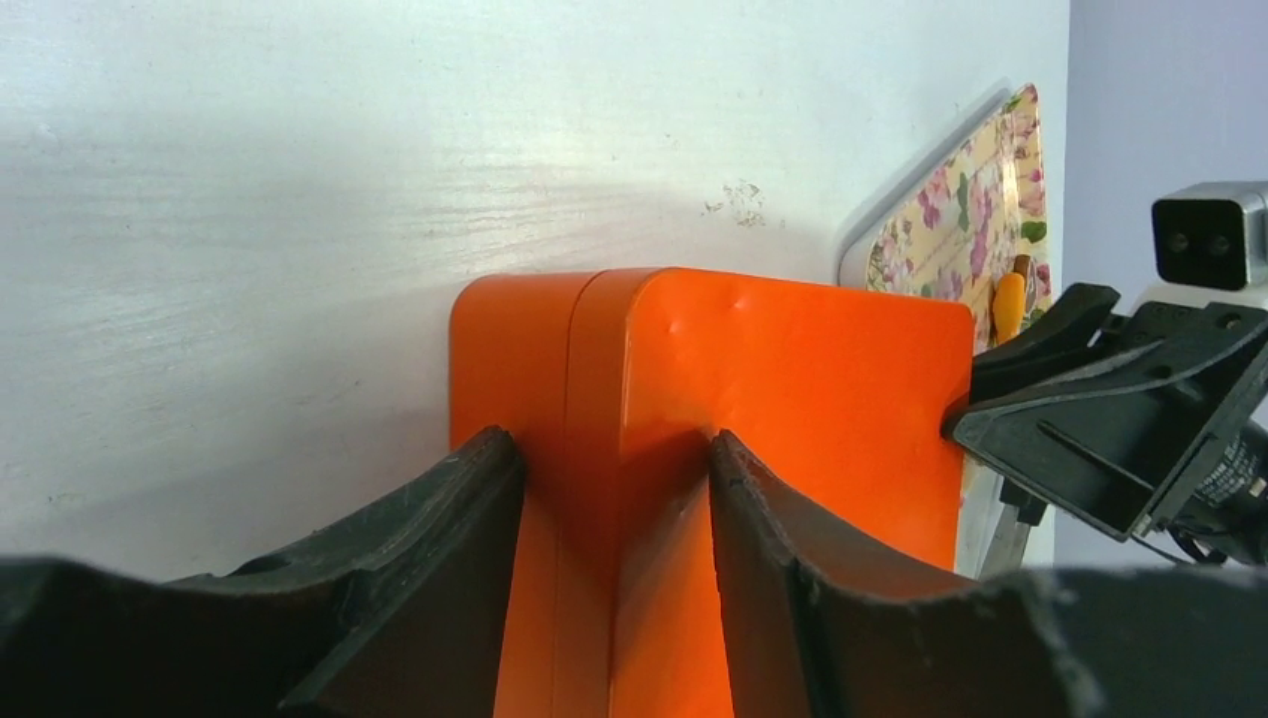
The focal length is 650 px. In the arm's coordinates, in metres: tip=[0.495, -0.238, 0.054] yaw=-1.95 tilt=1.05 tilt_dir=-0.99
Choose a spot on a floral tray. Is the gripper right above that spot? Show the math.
Floral tray: at (939, 250)
Spot straight below the gripper: (608, 440)
Error right in the image ≈ 0.310 m
Error up in the image ≈ 0.064 m
Image right, in the arm's axes = (cos(yaw), sin(yaw)) = (cos(-1.95), sin(-1.95)) = (-0.370, -0.929)
Image up, in the arm's axes = (-sin(yaw), cos(yaw)) = (0.929, -0.370)
Move = error right · image right + error up · image up = 0.310 · (-0.370, -0.929) + 0.064 · (0.929, -0.370) = (-0.055, -0.312) m
Target = tip + move = (0.495, -0.238) + (-0.055, -0.312) = (0.440, -0.550) m
Distance to move = √((-0.055)² + (-0.312)²) = 0.317 m
Lined up (within 0.02 m)? 0.317 ≥ 0.02, so no
